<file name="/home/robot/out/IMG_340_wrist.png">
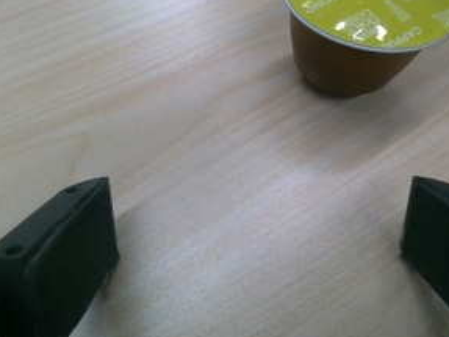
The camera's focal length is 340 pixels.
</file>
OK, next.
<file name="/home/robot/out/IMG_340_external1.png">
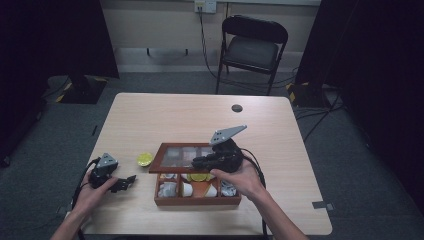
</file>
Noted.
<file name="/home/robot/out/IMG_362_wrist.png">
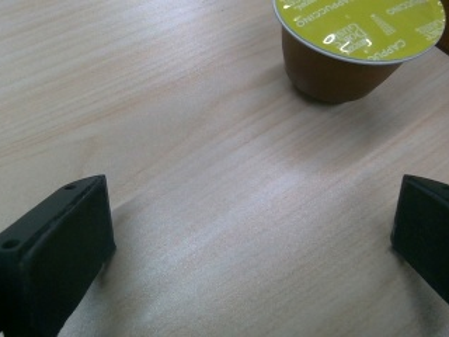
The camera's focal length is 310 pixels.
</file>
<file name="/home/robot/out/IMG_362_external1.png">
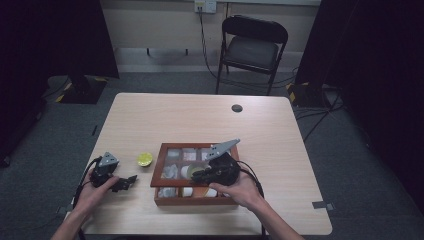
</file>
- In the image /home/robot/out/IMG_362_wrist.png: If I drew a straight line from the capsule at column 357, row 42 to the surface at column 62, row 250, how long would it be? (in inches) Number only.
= 3.8
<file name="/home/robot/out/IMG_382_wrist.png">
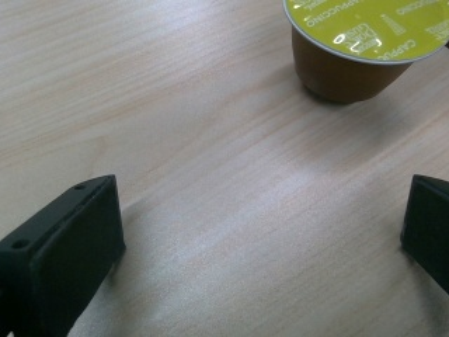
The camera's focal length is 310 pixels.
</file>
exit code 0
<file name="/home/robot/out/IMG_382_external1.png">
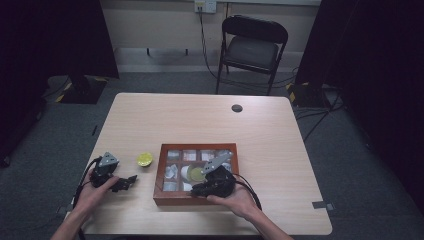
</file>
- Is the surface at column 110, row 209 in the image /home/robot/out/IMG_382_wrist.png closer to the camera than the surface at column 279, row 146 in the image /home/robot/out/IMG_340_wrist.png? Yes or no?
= Yes
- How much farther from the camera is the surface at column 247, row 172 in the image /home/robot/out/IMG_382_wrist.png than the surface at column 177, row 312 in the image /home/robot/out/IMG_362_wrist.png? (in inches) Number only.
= 0.8
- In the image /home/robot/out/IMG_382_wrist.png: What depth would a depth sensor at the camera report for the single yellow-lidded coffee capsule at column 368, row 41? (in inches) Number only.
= 3.6
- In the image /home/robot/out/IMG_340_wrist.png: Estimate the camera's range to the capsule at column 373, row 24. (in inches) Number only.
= 3.8
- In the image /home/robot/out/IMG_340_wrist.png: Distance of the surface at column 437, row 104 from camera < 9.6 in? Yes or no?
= Yes
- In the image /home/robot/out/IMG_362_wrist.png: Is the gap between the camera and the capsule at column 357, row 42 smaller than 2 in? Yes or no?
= No
